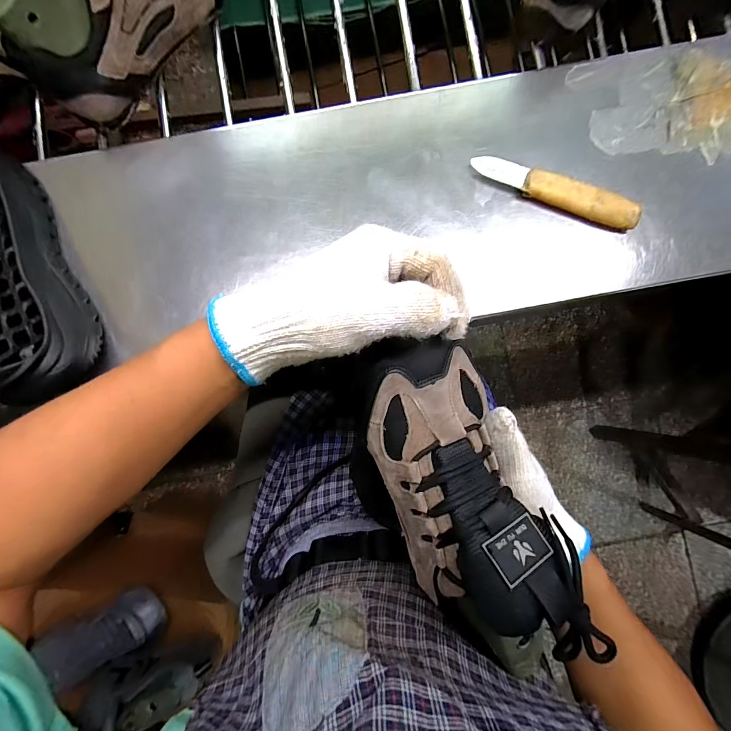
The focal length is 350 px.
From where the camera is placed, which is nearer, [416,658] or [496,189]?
[416,658]

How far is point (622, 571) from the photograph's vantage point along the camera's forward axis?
1004 mm

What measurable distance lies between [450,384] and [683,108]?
15.04 inches

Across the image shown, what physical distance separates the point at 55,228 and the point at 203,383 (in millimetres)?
297

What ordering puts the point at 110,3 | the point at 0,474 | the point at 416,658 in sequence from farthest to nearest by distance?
the point at 110,3 → the point at 416,658 → the point at 0,474

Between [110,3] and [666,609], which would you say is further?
[666,609]

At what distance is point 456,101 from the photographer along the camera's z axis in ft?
1.164

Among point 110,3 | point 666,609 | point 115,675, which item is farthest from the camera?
point 666,609

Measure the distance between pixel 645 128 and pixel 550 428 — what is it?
847mm

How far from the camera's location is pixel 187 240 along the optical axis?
0.347m

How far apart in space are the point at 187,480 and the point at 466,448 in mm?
1017

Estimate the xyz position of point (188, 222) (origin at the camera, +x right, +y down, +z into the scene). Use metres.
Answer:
(-0.175, -0.142, 0.347)

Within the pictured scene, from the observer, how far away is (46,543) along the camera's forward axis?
0.198 metres

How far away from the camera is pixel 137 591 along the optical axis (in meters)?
0.658

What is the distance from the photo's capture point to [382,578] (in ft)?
1.026

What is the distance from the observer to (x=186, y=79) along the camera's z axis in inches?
25.75

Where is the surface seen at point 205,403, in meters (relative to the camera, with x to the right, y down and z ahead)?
(-0.101, 0.024, 0.220)

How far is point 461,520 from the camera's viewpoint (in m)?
0.221

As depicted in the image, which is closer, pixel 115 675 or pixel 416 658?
pixel 416 658

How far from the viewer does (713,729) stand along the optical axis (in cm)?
26.3

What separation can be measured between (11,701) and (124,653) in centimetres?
66.7

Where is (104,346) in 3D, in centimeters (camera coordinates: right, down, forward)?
(-25.0, -1.9, 33.6)

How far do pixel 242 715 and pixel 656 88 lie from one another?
0.626 metres
